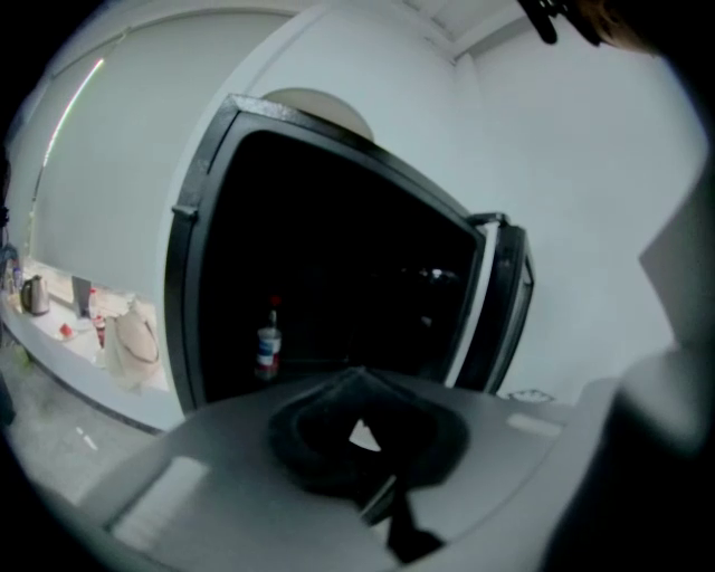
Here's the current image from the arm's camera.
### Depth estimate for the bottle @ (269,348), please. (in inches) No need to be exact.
The bottle @ (269,348) has a depth from the camera of 14 in.

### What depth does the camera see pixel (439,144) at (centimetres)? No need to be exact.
Seen from the camera, pixel (439,144) lies at a depth of 58 cm.

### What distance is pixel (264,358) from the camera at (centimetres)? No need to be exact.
The estimated depth of pixel (264,358) from the camera is 35 cm.

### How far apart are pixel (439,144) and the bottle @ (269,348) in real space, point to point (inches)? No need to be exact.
The estimated distance from the bottle @ (269,348) to pixel (439,144) is 39 in.

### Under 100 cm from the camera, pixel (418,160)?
Yes

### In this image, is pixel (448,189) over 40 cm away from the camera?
Yes

